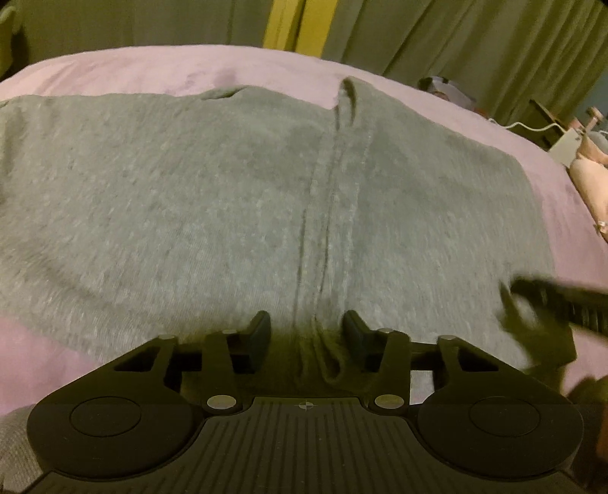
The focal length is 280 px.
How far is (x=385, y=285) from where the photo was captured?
0.169 metres

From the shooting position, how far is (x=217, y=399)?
0.062 metres

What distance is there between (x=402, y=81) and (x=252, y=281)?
1.210m

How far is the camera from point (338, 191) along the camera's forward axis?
0.611 ft

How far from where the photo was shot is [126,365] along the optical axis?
73 millimetres

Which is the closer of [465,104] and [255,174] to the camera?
[255,174]

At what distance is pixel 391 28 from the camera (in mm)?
774

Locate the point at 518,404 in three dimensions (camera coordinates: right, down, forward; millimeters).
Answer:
(54, 38, 50)

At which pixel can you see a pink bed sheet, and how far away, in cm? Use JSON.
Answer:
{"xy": [133, 72], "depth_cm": 26.9}

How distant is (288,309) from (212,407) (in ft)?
0.299

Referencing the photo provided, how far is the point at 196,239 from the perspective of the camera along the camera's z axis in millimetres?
157

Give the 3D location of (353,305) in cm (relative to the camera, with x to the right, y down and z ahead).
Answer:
(2.6, 2.7, 15.8)

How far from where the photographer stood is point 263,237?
0.166 m

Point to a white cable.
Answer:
(536,130)

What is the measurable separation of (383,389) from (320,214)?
0.127m

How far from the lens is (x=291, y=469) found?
0.042 metres

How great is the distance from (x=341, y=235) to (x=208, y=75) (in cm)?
28.2

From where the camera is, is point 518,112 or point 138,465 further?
point 518,112

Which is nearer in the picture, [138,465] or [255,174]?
[138,465]
